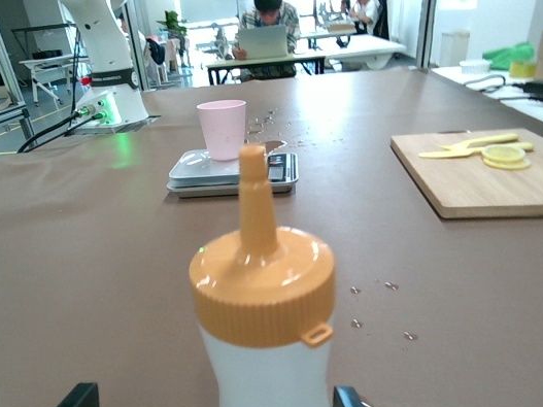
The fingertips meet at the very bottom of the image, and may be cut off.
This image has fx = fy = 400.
Tell me the up/down offset of the sauce relative to the end effector's line of sight in the wrist image. I need it in centimetres. A rough figure will do. Use a full sentence.
In the tool frame, the up-or-down offset from the tool line to the sauce is 5 cm up.

Is the sauce right of the gripper or left of it? Use a full sentence.
For alignment with the sauce, the direction of travel is right.

